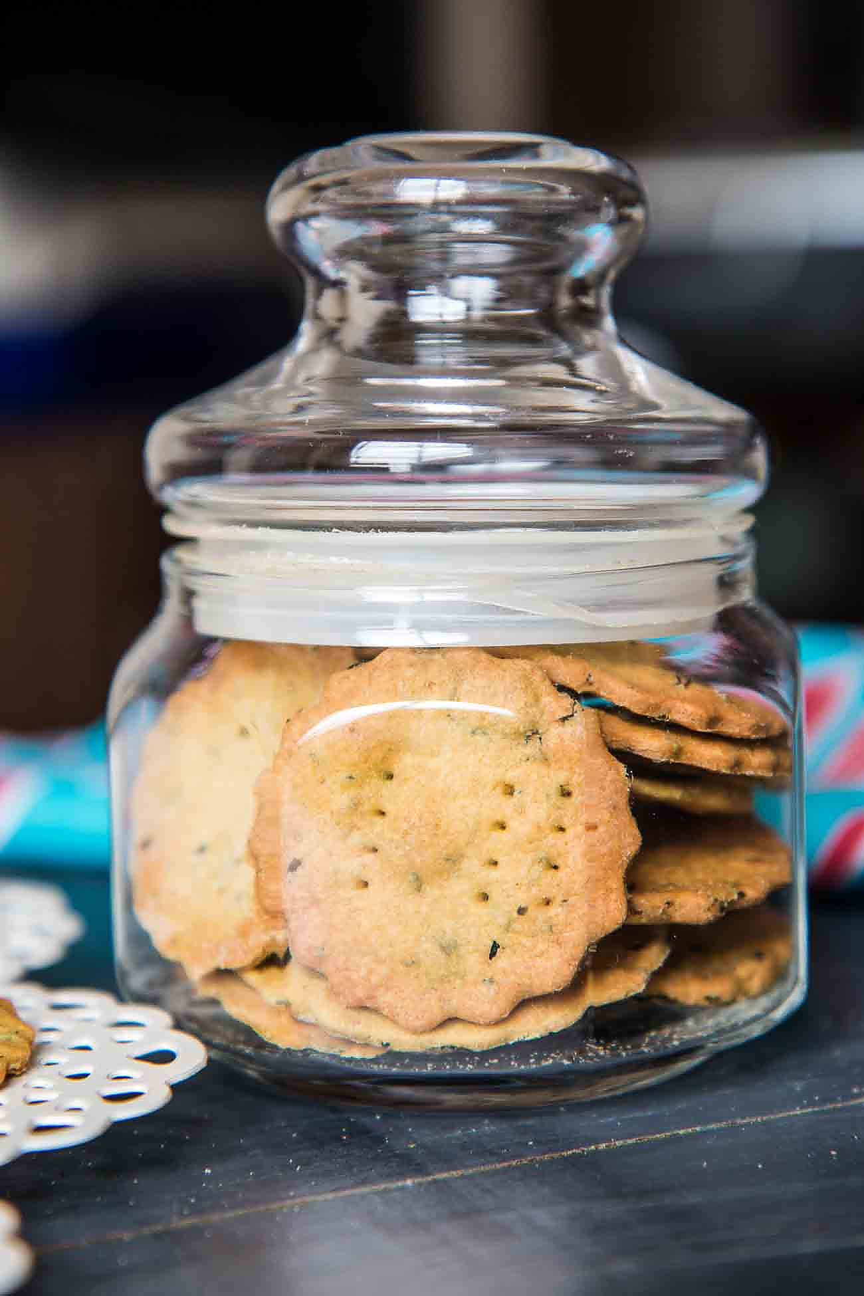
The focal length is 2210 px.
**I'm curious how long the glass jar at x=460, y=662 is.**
Approx. 14.3 centimeters.

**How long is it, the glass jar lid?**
Approx. 9.0 centimeters.

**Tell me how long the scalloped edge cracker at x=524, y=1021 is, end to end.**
Approx. 5.7 centimeters.

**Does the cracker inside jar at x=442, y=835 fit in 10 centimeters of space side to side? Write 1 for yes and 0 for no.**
1

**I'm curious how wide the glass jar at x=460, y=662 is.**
Approx. 10.0 centimeters.

